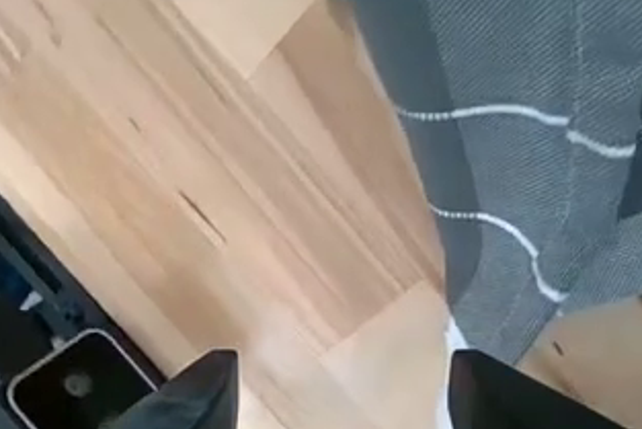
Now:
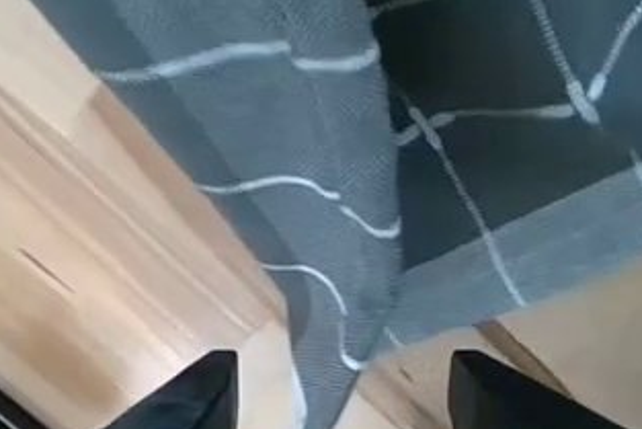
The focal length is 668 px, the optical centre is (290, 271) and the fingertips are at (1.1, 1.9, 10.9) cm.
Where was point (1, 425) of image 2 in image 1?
[126, 363]
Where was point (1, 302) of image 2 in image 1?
[147, 244]
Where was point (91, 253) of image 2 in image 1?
[249, 198]
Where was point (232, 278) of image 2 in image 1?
[389, 232]
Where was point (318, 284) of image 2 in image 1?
[498, 233]
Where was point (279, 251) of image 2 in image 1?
[463, 196]
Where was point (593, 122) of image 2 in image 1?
out of view
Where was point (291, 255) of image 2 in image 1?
[475, 200]
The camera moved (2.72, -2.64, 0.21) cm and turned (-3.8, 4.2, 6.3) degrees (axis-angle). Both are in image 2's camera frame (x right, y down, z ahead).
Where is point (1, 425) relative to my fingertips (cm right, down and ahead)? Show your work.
In image 1: (126, 363)
Lens distortion: small
With the camera's turn undone = (126, 363) rotated by (3.8, -4.2, -6.3) degrees = (84, 340)
Shift in y = 340 - 425 = -85 px
Pixels from centre = 340 - 271 = 69 px
Depth = (focal length * move down - pixels from centre * move ahead) / shift = (668 * (-2.64) - 69 * 0.21) / (-85) = (-1763.52 - 14.49) / (-85) = -1778.01 / (-85) = 20.9 cm
Right of the camera = (x - centre x) * depth / focal length = (1 - 290) * 20.9 / 668 = -9.0 cm
Down from the camera = (y - centre y) * depth / focal length = (425 - 271) * 20.9 / 668 = 4.8 cm
From the fingertips = (right, down, depth) - fingertips = (-9.0, 4.8, 20.9) - (1.1, 1.9, 10.9) = (-10.1, 2.9, 10.0) cm
Between the fingers? no
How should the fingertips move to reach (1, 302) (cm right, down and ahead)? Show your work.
In image 1: (147, 244)
Lens distortion: small
With the camera's turn undone = (147, 244) rotated by (3.8, -4.2, -6.3) degrees = (90, 218)
Shift in x = 90 - 1 = 89 px
Pixels from centre = 90 - 290 = -200 px
Depth = (focal length * move right - pixels from centre * move ahead) / shift = (668 * 2.72 - (-200) * 0.21) / 89 = (1816.96 - (-42)) / 89 = 1858.96 / 89 = 20.9 cm
Right of the camera = (x - centre x) * depth / focal length = (1 - 290) * 20.9 / 668 = -9.0 cm
Down from the camera = (y - centre y) * depth / focal length = (302 - 271) * 20.9 / 668 = 1.0 cm
From the fingertips = (right, down, depth) - fingertips = (-9.0, 1.0, 20.9) - (1.1, 1.9, 10.9) = (-10.1, -0.9, 10.0) cm
Between the fingers? no
